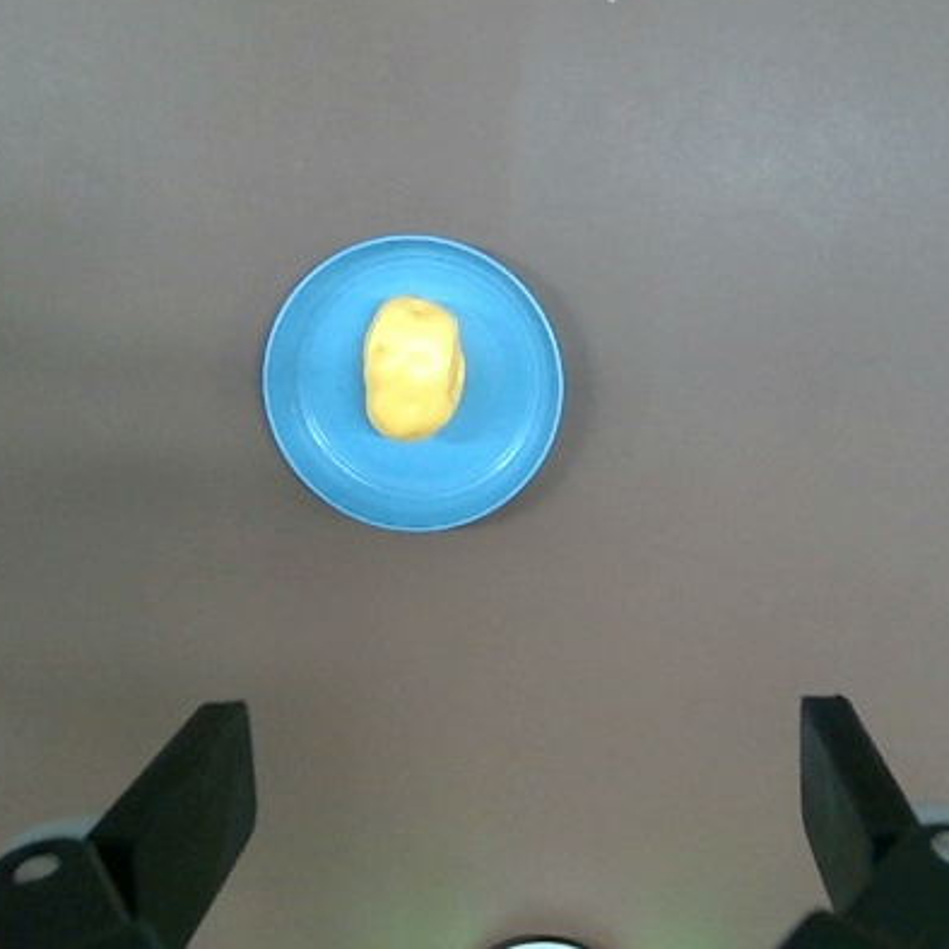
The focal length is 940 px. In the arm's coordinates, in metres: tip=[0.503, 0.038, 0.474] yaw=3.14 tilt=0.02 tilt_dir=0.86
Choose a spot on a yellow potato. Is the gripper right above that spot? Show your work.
Yellow potato: pixel (415, 360)
Where the gripper would land: (577, 368)
Error right in the image ≈ -0.100 m
Error up in the image ≈ 0.014 m
Image right, in the arm's axes = (cos(yaw), sin(yaw)) = (cos(3.14), sin(3.14)) = (-1.000, 0.002)
Image up, in the arm's axes = (-sin(yaw), cos(yaw)) = (-0.002, -1.000)
Move = error right × image right + error up × image up = -0.100 × (-1.000, 0.002) + 0.014 × (-0.002, -1.000) = (0.100, -0.014) m
Goal = tip + move = (0.503, 0.038) + (0.100, -0.014) = (0.603, 0.024) m
Distance to move = √(0.100² + (-0.014)²) = 0.101 m
Lined up (within 0.02 m)? 0.101 ≥ 0.02, so no
